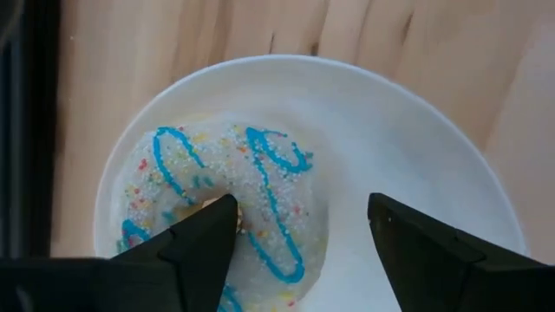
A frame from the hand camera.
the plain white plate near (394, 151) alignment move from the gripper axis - Right: 1.3 inches, then up: 0.9 inches
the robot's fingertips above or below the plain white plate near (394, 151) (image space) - Below
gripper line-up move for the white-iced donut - Left: 1.4 inches, then up: 1.0 inches
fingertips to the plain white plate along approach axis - 0.2 inches
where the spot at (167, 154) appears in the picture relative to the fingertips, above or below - Above
